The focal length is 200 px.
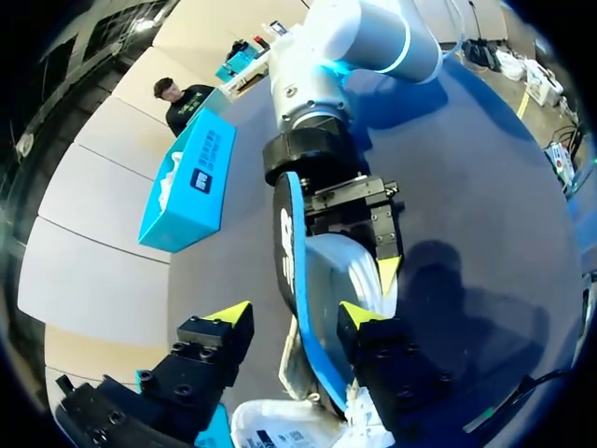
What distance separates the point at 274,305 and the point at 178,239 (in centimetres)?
34.8

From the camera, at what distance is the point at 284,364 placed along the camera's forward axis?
125mm

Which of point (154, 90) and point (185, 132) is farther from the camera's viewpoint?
point (154, 90)

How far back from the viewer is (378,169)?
0.250 m

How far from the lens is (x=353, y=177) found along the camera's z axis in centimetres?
18.0

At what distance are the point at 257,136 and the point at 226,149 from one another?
0.112m

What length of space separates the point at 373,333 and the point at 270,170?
0.428 ft

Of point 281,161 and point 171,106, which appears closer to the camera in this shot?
point 281,161

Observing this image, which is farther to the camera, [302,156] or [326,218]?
[326,218]

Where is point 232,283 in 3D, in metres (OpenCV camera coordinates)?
(-0.122, 0.104, 0.352)

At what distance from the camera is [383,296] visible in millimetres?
161

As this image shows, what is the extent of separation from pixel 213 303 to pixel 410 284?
1.212 feet

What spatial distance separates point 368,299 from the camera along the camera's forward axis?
136mm

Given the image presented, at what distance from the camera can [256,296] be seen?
308 mm

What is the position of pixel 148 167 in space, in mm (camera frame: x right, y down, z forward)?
(-1589, -657, 1605)

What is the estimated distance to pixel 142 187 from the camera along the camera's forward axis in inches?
59.59

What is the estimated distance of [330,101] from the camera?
178 mm
